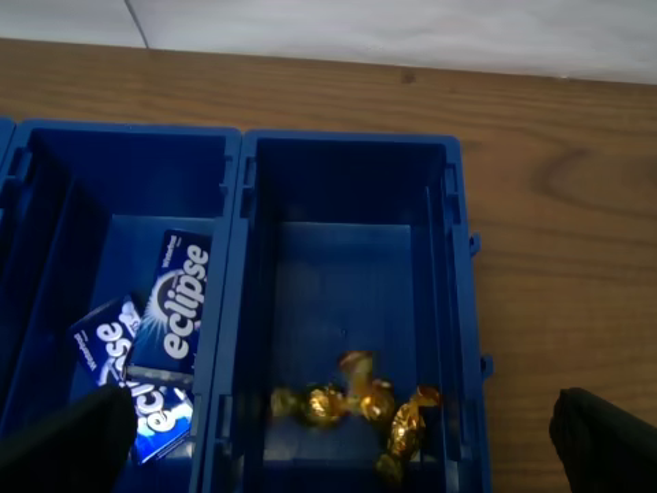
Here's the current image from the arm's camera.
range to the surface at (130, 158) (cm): 22
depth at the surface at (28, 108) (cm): 31
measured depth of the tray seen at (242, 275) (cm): 18
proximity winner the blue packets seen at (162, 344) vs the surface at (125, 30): blue packets seen at (162, 344)
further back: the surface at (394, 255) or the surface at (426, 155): surface at (394, 255)
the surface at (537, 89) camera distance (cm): 33
